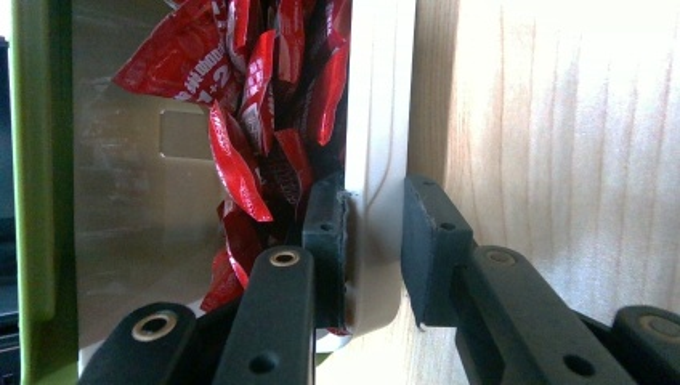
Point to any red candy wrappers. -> (x=265, y=105)
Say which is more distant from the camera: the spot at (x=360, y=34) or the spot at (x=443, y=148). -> The spot at (x=443, y=148)
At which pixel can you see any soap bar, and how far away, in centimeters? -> Soap bar not visible
